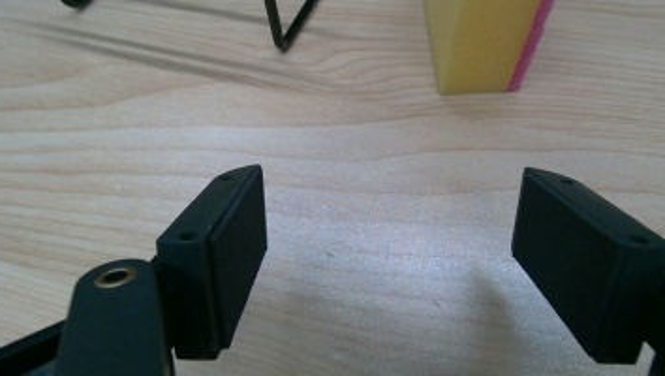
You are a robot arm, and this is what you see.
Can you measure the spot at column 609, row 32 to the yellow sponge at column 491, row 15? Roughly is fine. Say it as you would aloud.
Seventy-nine millimetres.

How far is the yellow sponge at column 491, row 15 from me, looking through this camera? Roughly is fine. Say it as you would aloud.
One hundred nineteen millimetres.

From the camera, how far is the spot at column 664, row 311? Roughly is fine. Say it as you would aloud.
Sixty-one millimetres.

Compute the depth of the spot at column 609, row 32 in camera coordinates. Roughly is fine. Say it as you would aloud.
One hundred sixty millimetres.

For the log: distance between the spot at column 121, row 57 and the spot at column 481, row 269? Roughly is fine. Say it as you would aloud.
One hundred sixty-five millimetres.

